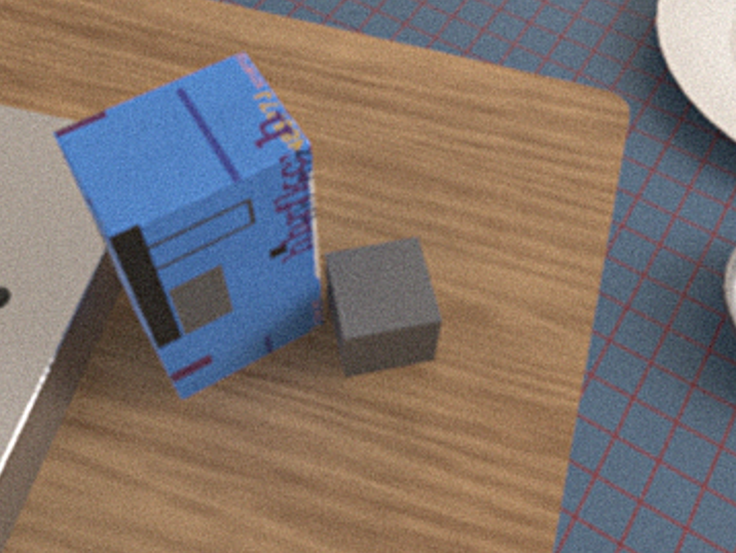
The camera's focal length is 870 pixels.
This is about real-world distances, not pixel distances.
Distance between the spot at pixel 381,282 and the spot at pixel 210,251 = 9 centimeters
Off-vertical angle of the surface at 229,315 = 0 degrees
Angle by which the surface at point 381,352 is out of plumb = 0 degrees
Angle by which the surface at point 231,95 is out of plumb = 90 degrees
